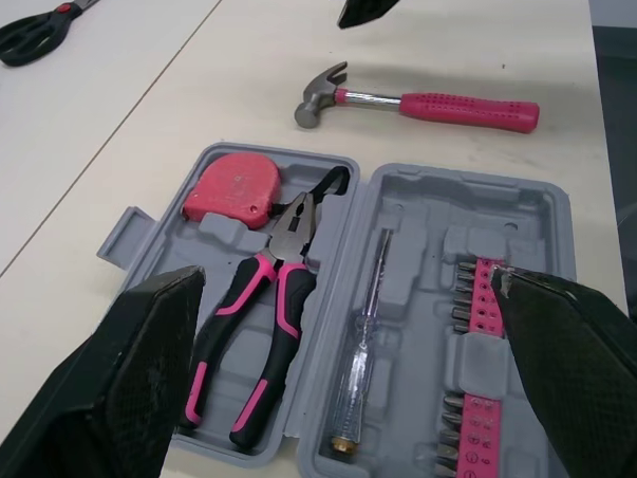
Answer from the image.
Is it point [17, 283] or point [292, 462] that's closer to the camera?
Point [292, 462].

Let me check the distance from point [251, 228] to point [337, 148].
9.7 cm.

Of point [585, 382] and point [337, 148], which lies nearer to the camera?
Point [585, 382].

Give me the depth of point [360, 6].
29.0 cm.

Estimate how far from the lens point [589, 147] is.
29.5 cm.

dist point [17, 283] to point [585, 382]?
32.8 cm.

